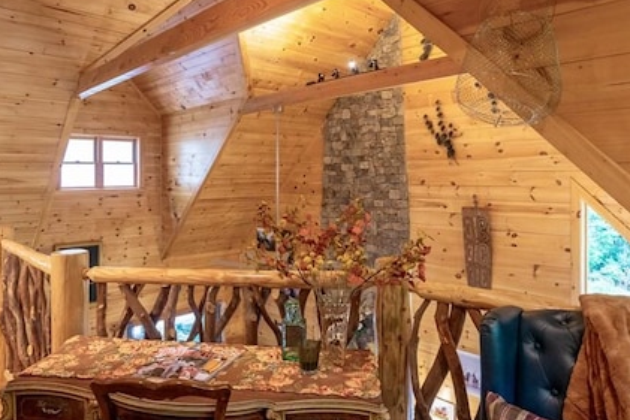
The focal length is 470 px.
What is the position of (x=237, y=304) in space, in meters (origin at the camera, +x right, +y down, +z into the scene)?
(-0.40, 0.47, 2.36)

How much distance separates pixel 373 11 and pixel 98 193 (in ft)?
14.3

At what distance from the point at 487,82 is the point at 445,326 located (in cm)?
111

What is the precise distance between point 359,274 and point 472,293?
0.45 metres

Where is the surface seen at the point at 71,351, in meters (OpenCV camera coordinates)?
(-1.10, 0.64, 2.07)

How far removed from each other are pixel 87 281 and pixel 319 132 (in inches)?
189

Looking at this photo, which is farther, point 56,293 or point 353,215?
point 56,293

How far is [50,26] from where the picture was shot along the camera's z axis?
404 cm

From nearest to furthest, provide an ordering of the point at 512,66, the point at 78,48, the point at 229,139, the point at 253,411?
the point at 253,411 < the point at 512,66 < the point at 78,48 < the point at 229,139

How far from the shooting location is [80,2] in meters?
3.96

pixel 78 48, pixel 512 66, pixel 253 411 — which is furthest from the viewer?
pixel 78 48

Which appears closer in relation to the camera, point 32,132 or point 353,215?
point 353,215

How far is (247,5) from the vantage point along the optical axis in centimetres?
272

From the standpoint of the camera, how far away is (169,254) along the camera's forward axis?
7291 mm

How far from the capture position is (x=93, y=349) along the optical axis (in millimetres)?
2108

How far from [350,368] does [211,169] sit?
187 inches

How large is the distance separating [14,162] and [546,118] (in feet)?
17.2

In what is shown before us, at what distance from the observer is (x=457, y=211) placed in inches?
220

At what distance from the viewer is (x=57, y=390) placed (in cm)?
174

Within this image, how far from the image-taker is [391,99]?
6005 millimetres

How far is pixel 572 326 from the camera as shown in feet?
4.91

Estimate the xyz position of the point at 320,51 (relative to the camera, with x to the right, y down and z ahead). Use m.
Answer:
(0.07, -1.94, 5.64)
